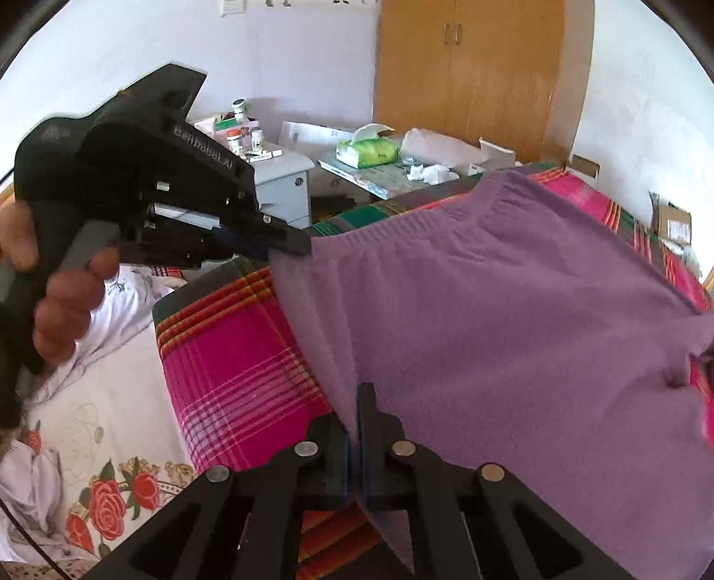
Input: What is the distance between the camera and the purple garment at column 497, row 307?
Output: The purple garment at column 497, row 307 sits about 5.8 inches away.
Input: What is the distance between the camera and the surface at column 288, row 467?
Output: The surface at column 288, row 467 sits about 2.5 inches away.
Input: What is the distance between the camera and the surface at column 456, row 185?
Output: The surface at column 456, row 185 sits about 12.0 inches away.
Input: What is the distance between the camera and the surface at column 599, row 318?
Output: The surface at column 599, row 318 sits about 5.7 inches away.
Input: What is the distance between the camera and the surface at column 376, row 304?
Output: The surface at column 376, row 304 sits about 5.9 inches away.
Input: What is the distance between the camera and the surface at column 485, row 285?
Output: The surface at column 485, row 285 sits about 6.2 inches away.
